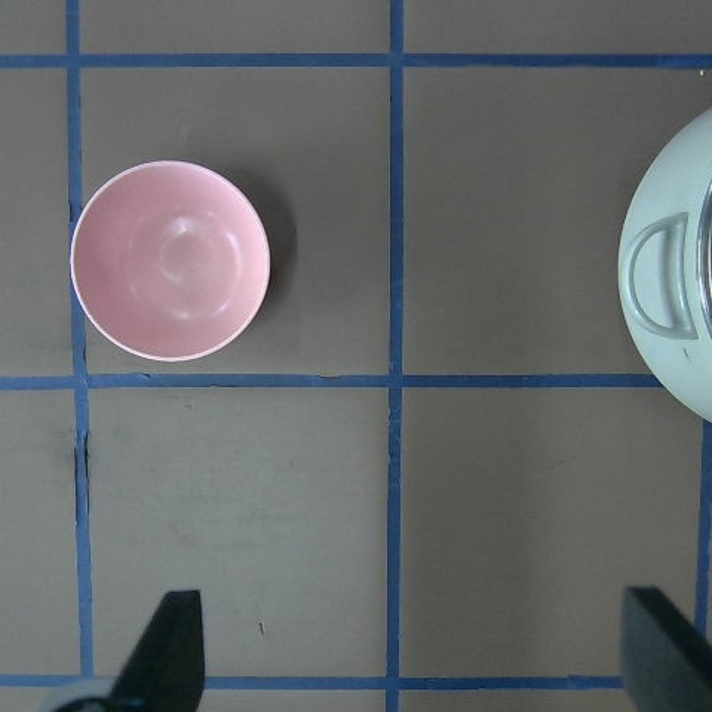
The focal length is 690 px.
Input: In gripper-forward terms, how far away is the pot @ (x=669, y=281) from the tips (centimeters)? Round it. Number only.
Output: 26
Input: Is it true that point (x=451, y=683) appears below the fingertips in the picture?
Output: yes
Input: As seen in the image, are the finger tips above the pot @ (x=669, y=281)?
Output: no
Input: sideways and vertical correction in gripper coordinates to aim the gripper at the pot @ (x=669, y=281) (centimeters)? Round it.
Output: 18 to the right, then 8 up
